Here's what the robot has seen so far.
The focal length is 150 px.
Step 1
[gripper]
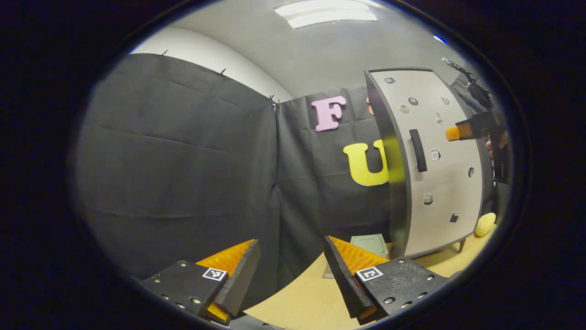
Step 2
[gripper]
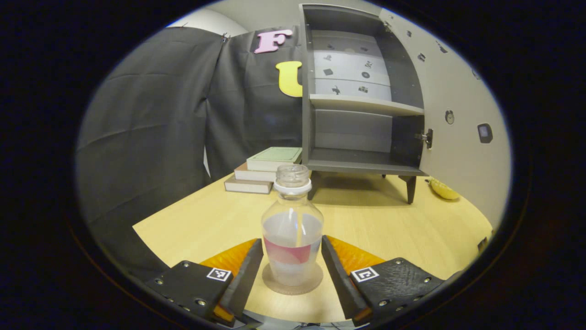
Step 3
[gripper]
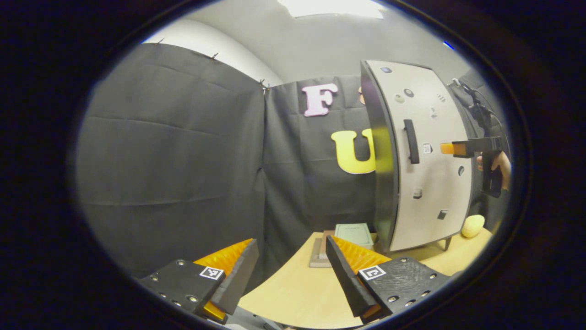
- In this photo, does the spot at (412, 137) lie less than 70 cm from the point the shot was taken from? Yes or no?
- Yes
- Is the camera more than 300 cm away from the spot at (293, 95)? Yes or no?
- No
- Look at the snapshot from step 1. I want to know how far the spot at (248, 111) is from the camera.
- 111.0 cm
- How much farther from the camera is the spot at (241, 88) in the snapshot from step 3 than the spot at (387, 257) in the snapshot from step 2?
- 83.0 cm
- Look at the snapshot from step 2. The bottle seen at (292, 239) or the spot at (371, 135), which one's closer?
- The bottle seen at (292, 239)
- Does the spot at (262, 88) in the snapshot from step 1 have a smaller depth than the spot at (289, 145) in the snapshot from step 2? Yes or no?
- No
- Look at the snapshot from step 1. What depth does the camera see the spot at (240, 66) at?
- 150.7 cm
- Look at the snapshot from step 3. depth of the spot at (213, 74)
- 74.7 cm
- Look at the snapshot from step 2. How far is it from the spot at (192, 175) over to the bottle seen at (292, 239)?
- 109.4 cm
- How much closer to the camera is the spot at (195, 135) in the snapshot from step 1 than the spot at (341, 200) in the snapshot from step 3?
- 29.0 cm
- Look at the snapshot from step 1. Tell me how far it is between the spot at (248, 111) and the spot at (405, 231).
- 133.6 cm
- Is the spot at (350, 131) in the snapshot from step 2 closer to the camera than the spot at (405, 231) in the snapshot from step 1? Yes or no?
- No
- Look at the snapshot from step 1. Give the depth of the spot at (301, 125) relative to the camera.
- 127.7 cm
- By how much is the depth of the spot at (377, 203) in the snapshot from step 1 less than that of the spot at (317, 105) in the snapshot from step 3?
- 26.1 cm
